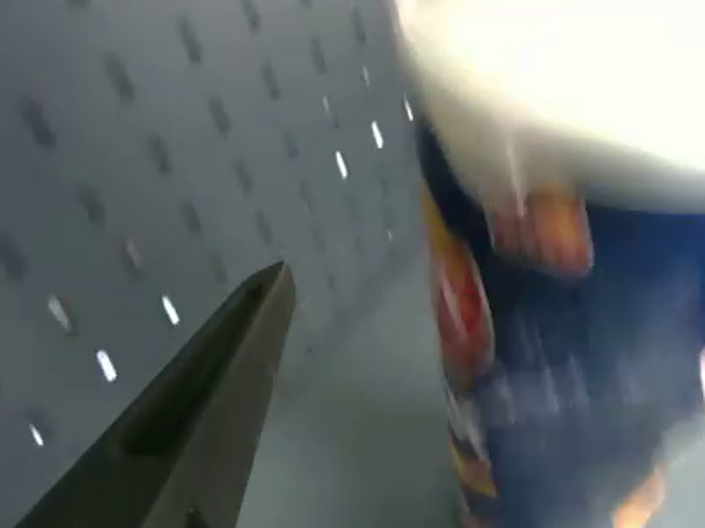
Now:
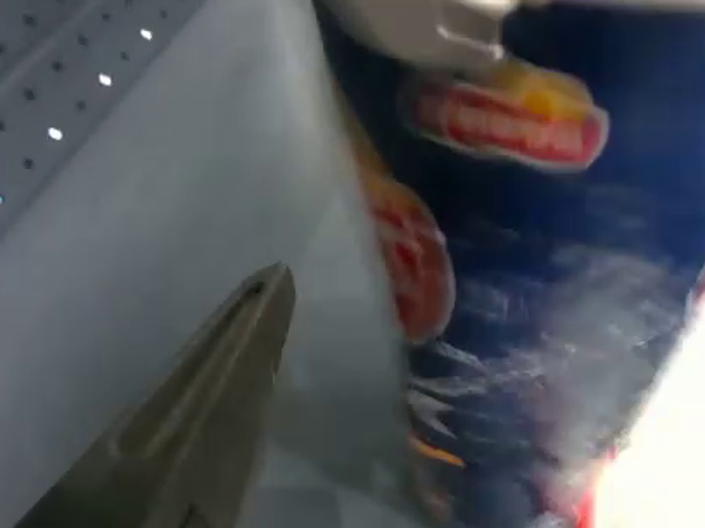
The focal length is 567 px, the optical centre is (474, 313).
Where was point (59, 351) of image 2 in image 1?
[361, 491]
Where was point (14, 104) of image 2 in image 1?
[368, 222]
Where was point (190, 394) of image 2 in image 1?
on the gripper
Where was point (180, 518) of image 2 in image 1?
on the gripper
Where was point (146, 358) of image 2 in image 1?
out of view
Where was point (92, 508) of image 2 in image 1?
on the gripper
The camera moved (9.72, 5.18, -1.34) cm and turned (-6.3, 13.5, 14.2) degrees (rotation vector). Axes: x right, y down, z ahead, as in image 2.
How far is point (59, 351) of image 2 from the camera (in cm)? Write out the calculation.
Same point in image 1: (361, 491)
Lens distortion: small
Corrected for the turn = (361, 491) rotated by (6.3, -13.5, -14.2) degrees = (263, 474)
Shift in x = 263 - 59 = 204 px
Pixels from centre = 263 - 474 = -211 px
Depth = (focal length * move right - pixels from centre * move ahead) / shift = (567 * 9.72 - (-211) * (-1.34)) / 204 = (5511.24 - 282.74) / 204 = 5228.5 / 204 = 25.6 cm
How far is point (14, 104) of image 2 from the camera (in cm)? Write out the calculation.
Same point in image 1: (368, 222)
Lens distortion: small
Corrected for the turn = (368, 222) rotated by (6.3, -13.5, -14.2) degrees = (187, 197)
Shift in x = 187 - 14 = 173 px
Pixels from centre = 187 - 474 = -287 px
Depth = (focal length * move right - pixels from centre * move ahead) / shift = (567 * 9.72 - (-287) * (-1.34)) / 173 = (5511.24 - 384.58) / 173 = 5126.66 / 173 = 29.6 cm
